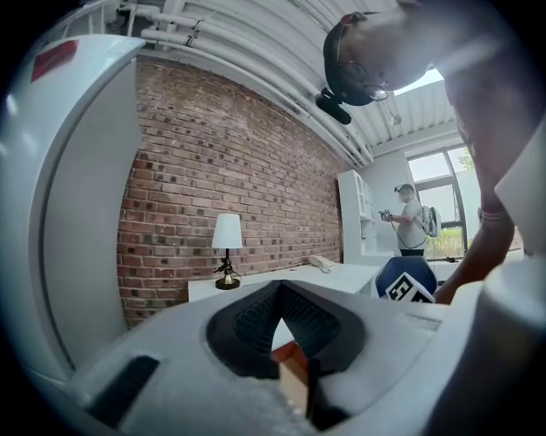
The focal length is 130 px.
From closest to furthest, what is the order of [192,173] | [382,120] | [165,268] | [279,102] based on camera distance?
[165,268] < [192,173] < [279,102] < [382,120]

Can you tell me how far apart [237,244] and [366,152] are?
2.703 m

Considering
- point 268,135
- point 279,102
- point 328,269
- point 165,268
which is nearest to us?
point 165,268

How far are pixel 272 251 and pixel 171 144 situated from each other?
3.427ft

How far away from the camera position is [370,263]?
1.318 m

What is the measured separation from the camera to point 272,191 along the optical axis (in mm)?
1103

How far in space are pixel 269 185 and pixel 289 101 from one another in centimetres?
111.9

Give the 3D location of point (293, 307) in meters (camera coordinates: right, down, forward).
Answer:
(0.015, 0.069, 0.089)

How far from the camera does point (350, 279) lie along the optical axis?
0.702m

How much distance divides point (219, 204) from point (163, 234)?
38.1cm

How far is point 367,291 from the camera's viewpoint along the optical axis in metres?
0.799

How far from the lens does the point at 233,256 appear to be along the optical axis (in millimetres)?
832

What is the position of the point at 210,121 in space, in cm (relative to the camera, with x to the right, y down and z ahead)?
(-48.3, -75.0, 83.2)

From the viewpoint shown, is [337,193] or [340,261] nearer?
[340,261]

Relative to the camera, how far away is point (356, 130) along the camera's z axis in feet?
6.404

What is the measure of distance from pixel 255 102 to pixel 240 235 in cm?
139.0

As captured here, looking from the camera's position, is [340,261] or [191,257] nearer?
[191,257]

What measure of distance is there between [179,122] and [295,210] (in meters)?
1.190

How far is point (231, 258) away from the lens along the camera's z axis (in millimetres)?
824

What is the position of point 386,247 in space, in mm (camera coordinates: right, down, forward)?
(2122, 547, 1971)

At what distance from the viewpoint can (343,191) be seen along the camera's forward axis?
1.699m

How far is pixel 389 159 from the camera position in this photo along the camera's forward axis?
2043 mm

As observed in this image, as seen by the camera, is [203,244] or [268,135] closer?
[203,244]
